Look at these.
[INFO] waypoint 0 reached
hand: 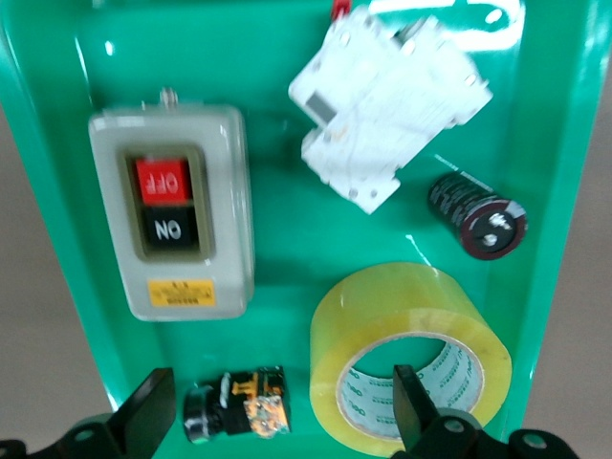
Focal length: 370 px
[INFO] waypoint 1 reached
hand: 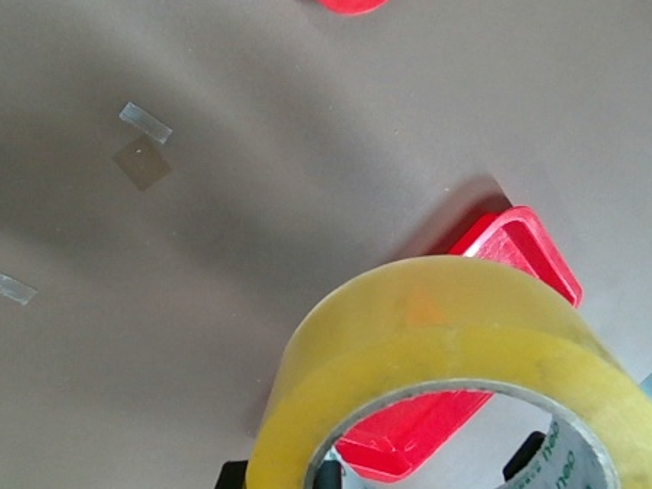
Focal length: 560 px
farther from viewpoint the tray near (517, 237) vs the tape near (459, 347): The tray.
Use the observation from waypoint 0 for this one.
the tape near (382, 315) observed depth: 18.6 cm.
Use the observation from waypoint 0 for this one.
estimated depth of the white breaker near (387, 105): 15.7 cm.
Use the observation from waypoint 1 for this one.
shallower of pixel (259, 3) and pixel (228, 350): Pixel (259, 3).
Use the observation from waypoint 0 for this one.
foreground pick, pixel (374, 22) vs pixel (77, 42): Pixel (374, 22).
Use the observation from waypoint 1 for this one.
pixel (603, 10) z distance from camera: 47.1 cm.
